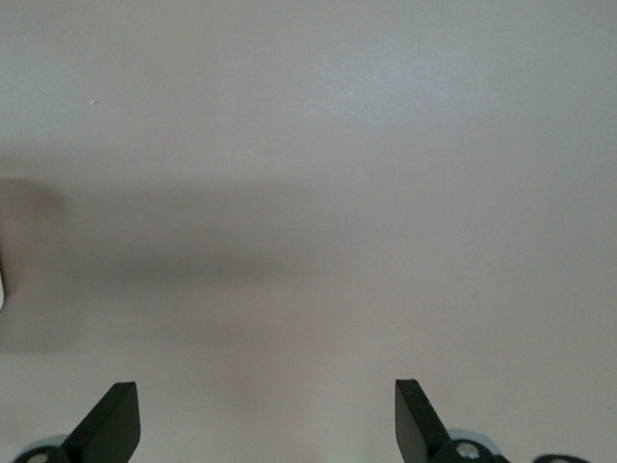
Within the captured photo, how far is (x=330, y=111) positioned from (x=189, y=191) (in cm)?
20.9

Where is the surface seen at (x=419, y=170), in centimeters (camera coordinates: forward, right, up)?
(55.3, 14.0, 7.7)

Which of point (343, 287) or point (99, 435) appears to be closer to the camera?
point (99, 435)

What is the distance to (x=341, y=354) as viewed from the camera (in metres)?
0.614

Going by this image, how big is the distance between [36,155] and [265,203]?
0.310 m

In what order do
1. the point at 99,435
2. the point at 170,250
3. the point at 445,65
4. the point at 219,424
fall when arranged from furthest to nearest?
the point at 219,424 > the point at 170,250 > the point at 445,65 > the point at 99,435

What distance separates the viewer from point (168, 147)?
0.554m

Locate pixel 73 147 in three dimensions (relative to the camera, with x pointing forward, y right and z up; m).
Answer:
(0.557, -0.307, 0.110)

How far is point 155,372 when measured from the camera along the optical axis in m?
0.628

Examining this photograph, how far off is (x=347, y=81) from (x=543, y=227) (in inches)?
12.31

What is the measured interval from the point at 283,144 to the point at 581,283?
1.421ft

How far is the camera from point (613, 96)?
52.7cm

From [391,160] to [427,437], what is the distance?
1.525ft

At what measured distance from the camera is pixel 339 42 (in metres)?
0.520

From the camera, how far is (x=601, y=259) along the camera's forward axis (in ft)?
1.882

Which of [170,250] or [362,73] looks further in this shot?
[170,250]

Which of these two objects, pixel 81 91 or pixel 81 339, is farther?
pixel 81 339

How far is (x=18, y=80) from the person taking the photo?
1.768ft

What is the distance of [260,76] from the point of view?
0.531m

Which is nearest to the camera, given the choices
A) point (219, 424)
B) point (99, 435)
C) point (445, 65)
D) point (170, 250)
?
point (99, 435)

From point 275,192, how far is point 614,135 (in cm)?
42.2

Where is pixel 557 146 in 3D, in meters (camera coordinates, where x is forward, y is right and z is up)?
(0.542, 0.308, 0.105)

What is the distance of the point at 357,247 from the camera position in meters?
0.578
